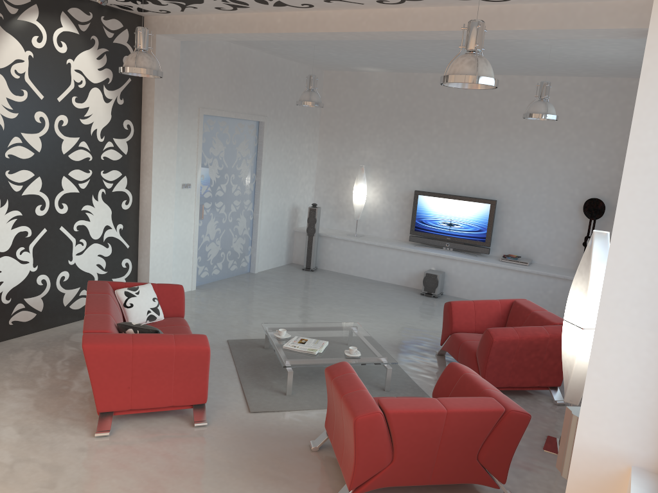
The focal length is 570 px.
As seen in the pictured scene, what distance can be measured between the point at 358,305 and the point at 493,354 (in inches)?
122

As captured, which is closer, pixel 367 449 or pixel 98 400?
pixel 367 449

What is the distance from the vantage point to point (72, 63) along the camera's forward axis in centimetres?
592

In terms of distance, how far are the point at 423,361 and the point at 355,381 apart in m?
2.55

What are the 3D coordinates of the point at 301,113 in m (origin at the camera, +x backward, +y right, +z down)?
(-9.92, -0.49, -2.32)

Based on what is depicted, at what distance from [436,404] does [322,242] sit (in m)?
6.73

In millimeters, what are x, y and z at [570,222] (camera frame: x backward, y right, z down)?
(-8684, 3677, -367)

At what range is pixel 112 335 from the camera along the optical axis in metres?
4.23

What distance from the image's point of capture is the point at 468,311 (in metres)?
6.12

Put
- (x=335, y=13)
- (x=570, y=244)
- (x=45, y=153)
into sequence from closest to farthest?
(x=335, y=13), (x=45, y=153), (x=570, y=244)

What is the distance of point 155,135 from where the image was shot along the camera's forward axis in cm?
681

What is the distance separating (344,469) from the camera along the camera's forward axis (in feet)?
12.1

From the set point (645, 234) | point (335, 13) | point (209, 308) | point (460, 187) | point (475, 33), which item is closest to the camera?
point (645, 234)

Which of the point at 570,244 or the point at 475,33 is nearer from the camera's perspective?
the point at 475,33

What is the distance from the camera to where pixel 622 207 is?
2.00 m

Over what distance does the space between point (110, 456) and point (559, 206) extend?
7257mm

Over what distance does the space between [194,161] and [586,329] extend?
544cm

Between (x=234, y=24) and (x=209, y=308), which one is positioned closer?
(x=234, y=24)

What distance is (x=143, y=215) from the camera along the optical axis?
702 centimetres

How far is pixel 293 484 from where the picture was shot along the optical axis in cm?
381

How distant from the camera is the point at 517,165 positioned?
29.4ft

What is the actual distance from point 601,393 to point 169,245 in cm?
607

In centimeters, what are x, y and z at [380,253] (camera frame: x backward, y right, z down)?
(-961, 87, 11)
